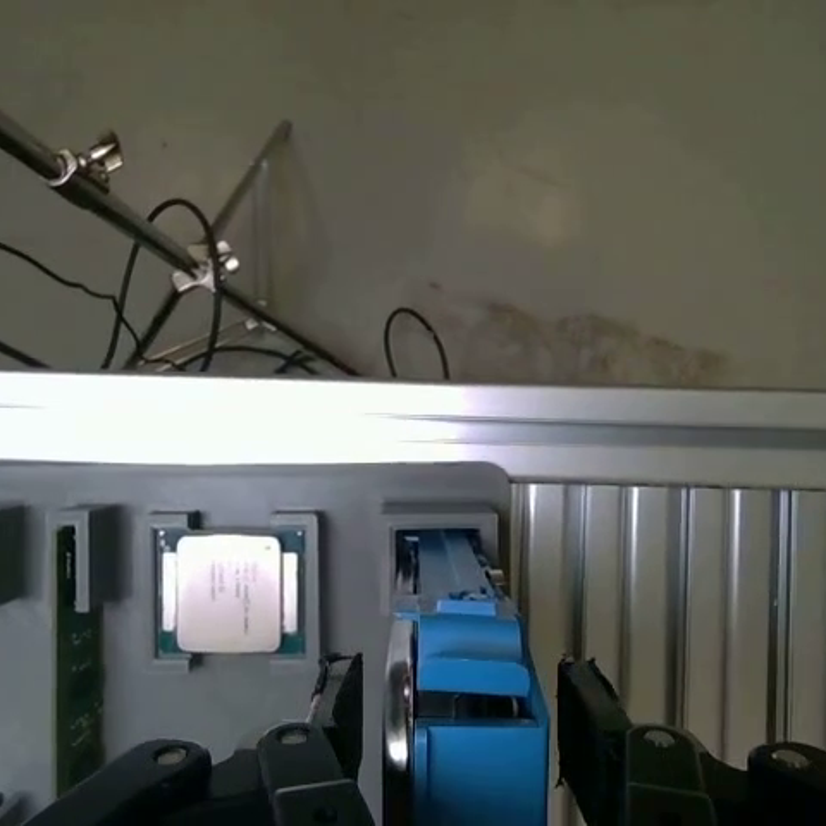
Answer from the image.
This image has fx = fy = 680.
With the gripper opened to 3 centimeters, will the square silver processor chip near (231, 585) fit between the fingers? no
